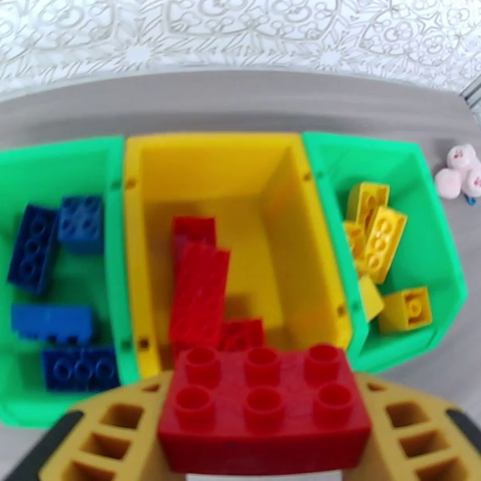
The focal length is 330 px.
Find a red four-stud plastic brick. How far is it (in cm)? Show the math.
Location: (203, 266)
Opposite edges: (174, 292), (223, 297)
Apparent size = √((223 - 174)² + (297 - 292)²) = 49 px
Actual size ≈ 3.1 cm
Distance from the camera = focal length · actual size / apparent size = 330 · 3.1 / 49 = 20.9 cm
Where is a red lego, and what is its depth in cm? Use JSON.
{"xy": [260, 411], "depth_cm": 5.8}
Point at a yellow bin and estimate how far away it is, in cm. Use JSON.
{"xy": [249, 181], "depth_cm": 26.0}
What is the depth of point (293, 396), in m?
0.068
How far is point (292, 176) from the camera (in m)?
0.224
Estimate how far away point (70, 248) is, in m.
0.207
